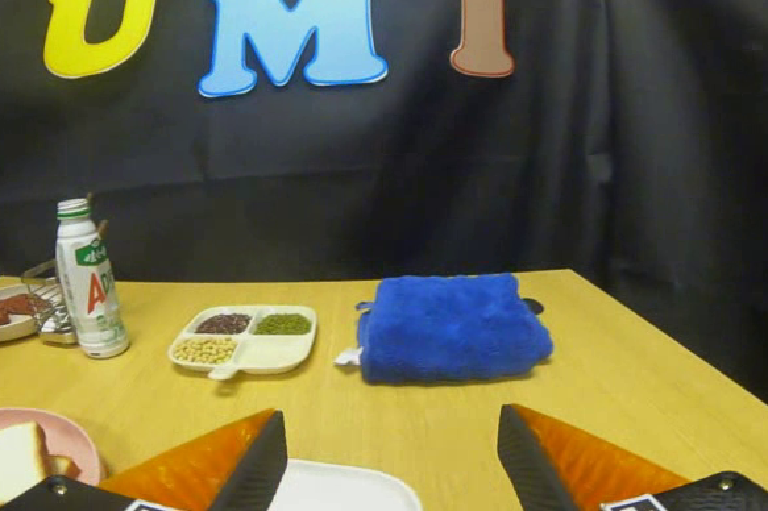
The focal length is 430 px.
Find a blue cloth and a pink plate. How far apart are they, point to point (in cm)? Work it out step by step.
Blue cloth: pixel (451, 329), depth: about 40.8 cm
Pink plate: pixel (70, 444), depth: about 23.7 cm
Difference in the image plane: about 32.9 cm
Depth difference = 40.8 - 23.7 = 17.1 cm
Straight-line distance = sqrt(difference in the image plane^2 + depth difference^2) = sqrt(32.9^2 + 17.1^2) = 37.1 cm
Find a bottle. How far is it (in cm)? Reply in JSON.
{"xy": [82, 253], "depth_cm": 38.4}
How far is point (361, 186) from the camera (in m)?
0.771
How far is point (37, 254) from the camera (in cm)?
71.6
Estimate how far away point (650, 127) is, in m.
0.687
